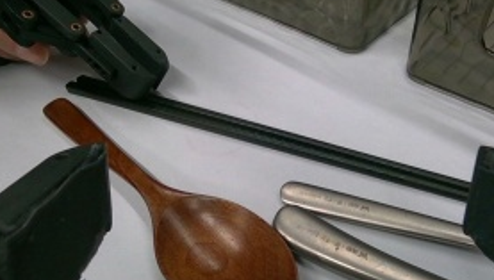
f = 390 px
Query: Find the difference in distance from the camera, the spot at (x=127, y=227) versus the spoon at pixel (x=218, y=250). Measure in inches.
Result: approximately 1.4 inches
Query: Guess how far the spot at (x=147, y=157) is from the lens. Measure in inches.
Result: approximately 7.8 inches
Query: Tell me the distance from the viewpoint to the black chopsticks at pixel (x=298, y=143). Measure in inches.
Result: approximately 7.5 inches
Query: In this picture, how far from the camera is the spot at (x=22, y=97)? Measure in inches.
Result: approximately 9.8 inches
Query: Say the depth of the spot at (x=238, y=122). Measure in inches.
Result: approximately 8.1 inches
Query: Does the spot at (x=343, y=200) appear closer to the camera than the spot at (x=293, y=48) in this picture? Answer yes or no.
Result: yes
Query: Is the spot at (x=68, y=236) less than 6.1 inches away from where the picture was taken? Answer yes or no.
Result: yes
